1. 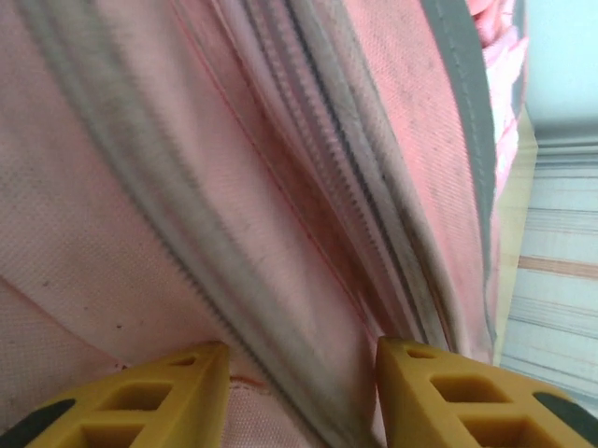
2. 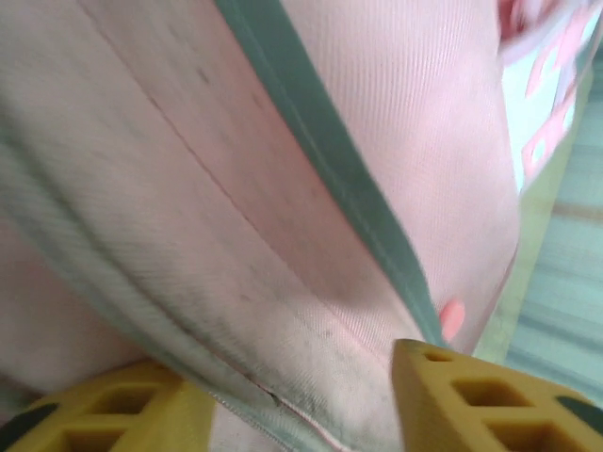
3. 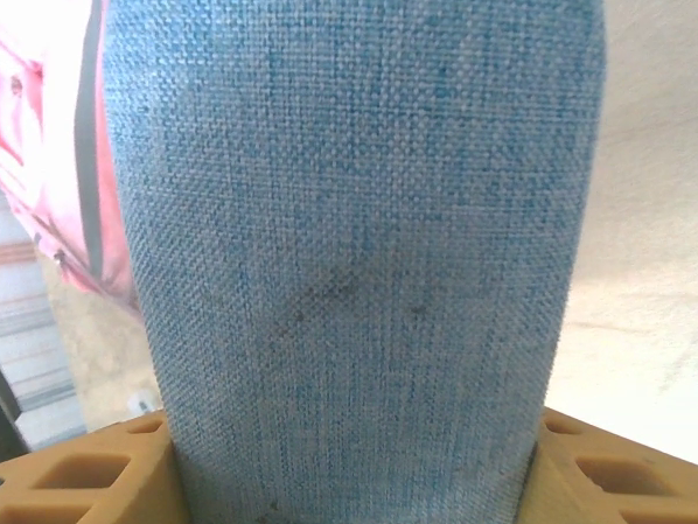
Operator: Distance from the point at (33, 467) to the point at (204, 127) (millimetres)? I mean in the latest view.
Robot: around 56 mm
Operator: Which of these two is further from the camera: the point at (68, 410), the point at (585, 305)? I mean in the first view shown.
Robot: the point at (585, 305)
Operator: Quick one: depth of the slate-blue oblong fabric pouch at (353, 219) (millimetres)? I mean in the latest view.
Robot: around 55 mm
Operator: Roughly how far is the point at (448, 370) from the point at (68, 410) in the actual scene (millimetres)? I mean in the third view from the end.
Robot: around 70 mm
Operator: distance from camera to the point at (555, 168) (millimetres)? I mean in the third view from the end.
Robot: around 763 mm
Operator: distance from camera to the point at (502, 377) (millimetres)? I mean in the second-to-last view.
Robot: around 71 mm
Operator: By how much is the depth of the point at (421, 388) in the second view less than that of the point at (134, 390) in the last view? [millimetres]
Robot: 444 mm
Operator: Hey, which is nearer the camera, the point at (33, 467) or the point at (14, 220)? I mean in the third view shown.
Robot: the point at (33, 467)
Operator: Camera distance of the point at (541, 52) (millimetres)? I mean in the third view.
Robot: around 51 mm
